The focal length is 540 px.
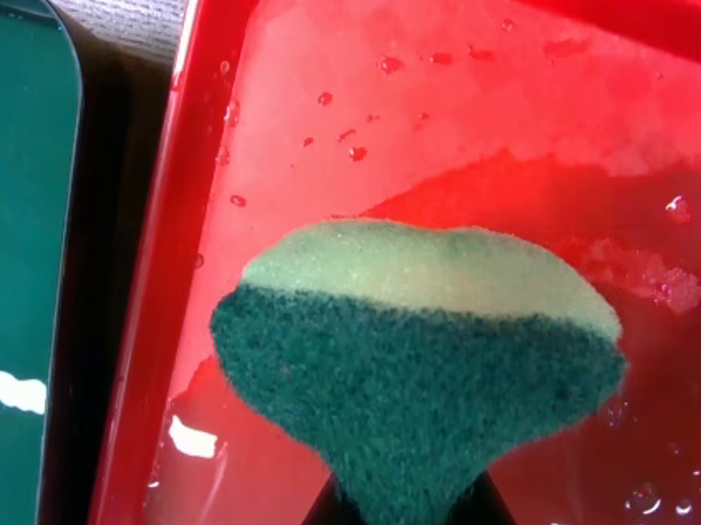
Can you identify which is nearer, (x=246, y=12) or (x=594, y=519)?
(x=246, y=12)

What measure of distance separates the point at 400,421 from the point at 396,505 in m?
0.011

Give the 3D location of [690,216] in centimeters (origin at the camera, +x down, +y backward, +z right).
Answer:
(-1.6, -17.0, 11.5)

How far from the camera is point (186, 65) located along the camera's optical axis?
6.22 inches

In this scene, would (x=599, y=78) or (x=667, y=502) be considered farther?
(x=667, y=502)

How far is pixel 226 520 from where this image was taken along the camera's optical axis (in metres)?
0.206

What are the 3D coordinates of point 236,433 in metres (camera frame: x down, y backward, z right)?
(0.061, -0.198, -0.040)

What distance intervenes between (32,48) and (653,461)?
0.829 feet

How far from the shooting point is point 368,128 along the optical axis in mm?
172

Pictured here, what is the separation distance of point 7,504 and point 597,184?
238 millimetres

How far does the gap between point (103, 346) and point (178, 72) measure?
9.5cm

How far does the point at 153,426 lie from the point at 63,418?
0.035m

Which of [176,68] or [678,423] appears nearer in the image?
[176,68]

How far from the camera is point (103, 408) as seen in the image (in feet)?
0.636

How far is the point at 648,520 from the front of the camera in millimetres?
195

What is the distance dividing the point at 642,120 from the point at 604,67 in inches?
0.85

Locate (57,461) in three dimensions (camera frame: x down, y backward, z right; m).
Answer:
(0.060, -0.171, -0.087)

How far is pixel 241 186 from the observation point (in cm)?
17.9

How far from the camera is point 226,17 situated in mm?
161

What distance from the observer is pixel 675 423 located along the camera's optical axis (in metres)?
0.186

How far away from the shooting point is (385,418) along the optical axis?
0.219 ft
